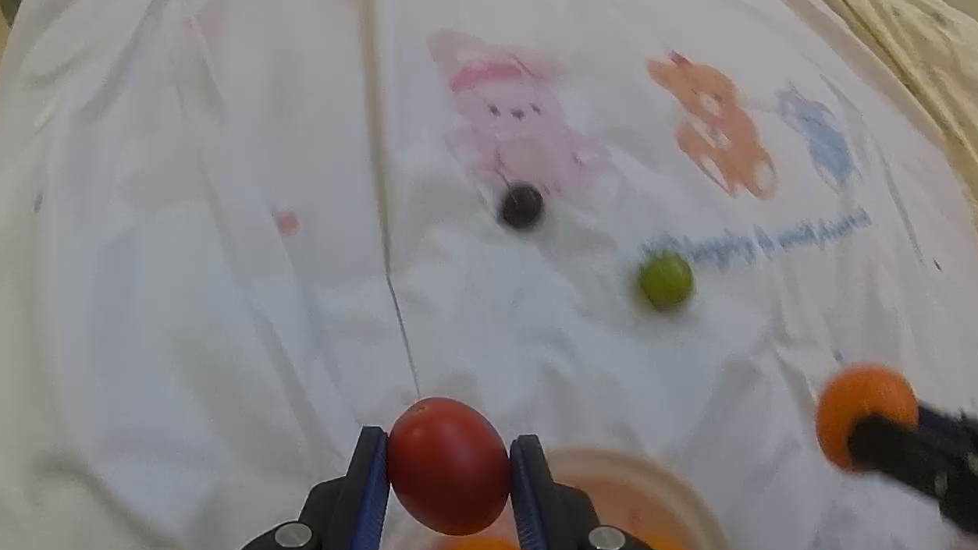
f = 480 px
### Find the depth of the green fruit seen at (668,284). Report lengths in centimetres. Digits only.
24.5

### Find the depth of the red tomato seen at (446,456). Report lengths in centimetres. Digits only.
11.1

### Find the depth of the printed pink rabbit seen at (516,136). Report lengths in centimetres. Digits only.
27.9

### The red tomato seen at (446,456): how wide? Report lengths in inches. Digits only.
1.4

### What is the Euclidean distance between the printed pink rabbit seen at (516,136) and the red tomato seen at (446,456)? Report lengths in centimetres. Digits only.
22.8

